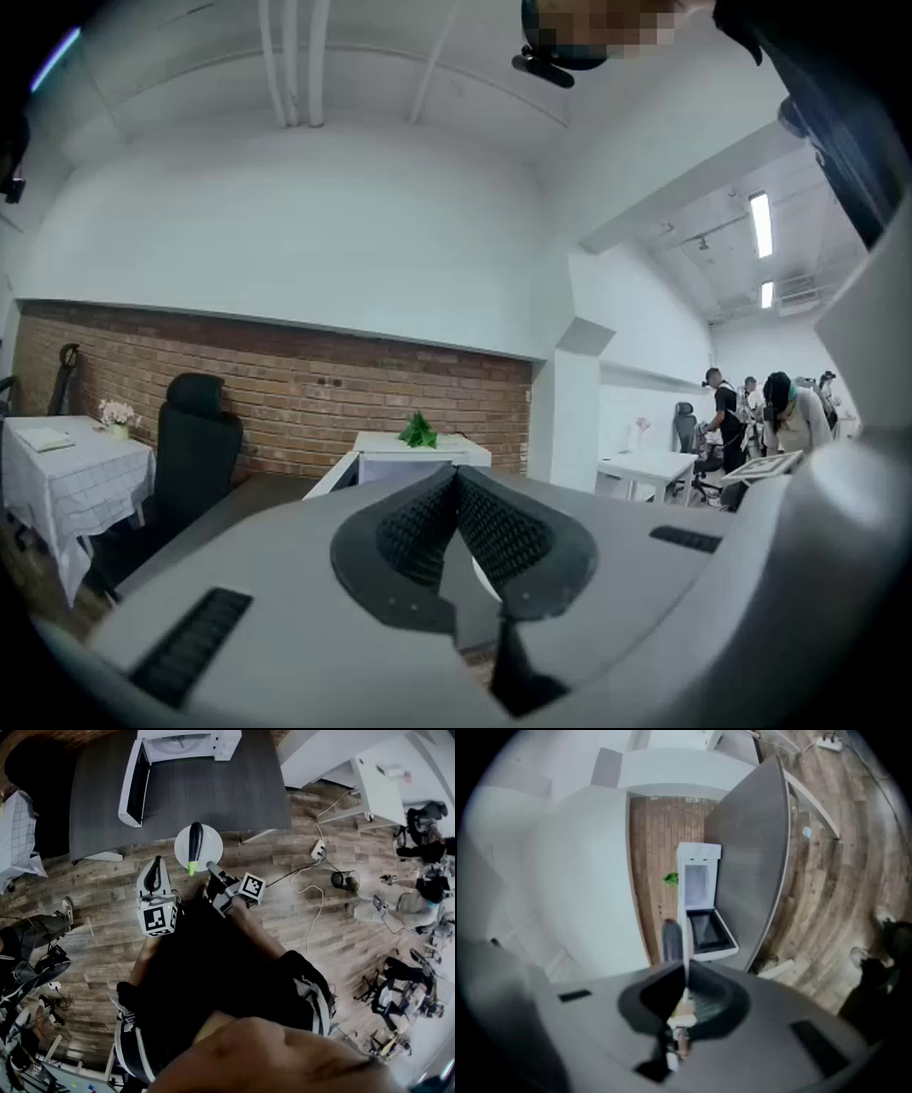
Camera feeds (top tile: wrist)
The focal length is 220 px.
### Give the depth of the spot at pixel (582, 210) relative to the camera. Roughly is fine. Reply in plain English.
Somewhere near 111 centimetres.

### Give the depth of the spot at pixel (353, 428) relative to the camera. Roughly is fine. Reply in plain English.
Somewhere near 89 centimetres.

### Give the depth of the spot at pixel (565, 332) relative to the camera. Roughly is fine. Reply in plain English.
Somewhere near 108 centimetres.

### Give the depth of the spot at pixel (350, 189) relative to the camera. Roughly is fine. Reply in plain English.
Somewhere near 88 centimetres.

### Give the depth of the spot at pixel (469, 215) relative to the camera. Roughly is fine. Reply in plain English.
Somewhere near 111 centimetres.

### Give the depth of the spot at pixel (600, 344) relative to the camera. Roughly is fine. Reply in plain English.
Somewhere near 121 centimetres.

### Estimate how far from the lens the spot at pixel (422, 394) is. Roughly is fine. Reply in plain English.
Looks like 103 centimetres.

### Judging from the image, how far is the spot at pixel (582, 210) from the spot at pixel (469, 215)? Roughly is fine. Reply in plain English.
Around 76 centimetres, point to point.

